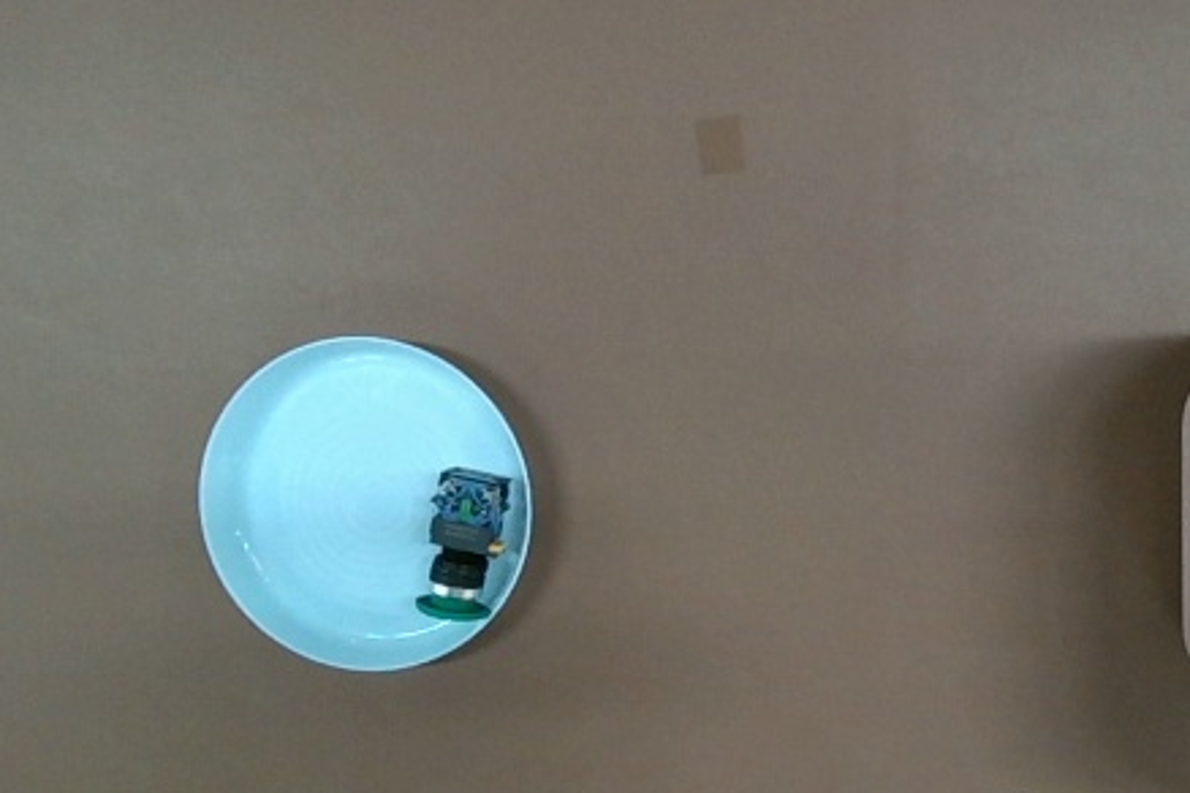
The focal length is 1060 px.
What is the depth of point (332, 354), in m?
0.57
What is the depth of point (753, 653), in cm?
58.5
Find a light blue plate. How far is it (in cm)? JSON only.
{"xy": [332, 446], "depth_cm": 58.3}
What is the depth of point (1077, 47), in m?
0.54
